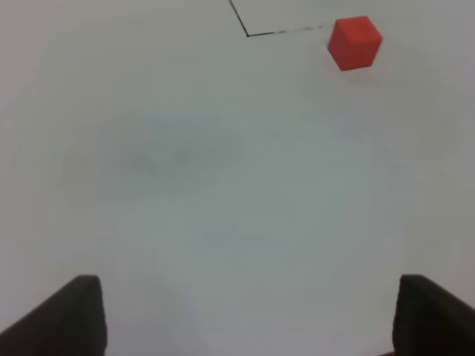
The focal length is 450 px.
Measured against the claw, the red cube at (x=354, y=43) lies right.
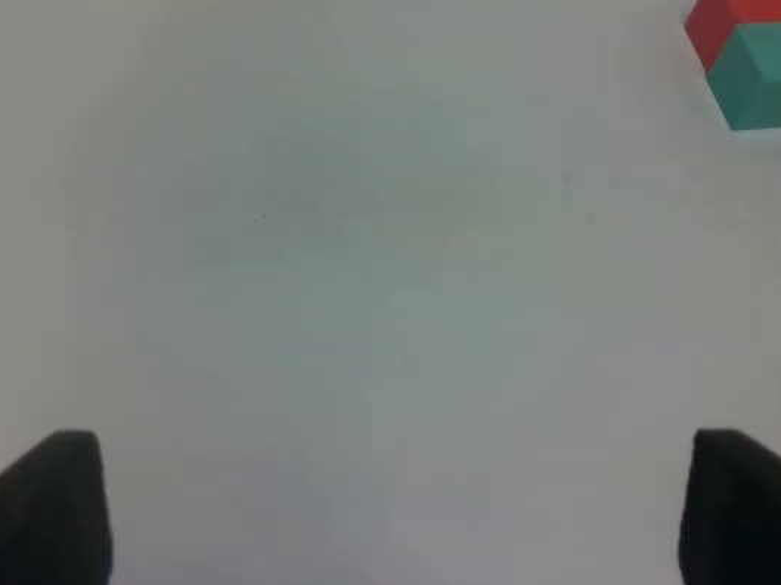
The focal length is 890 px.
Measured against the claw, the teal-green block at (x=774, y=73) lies right.
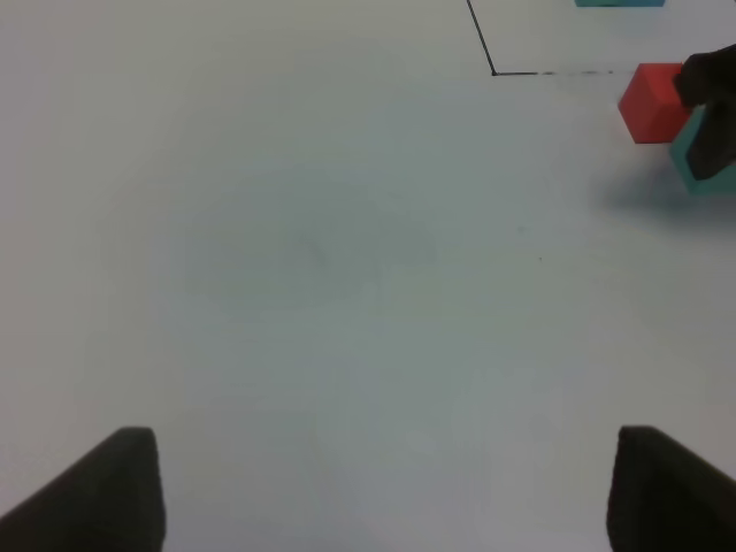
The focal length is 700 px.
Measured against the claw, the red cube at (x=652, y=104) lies right.
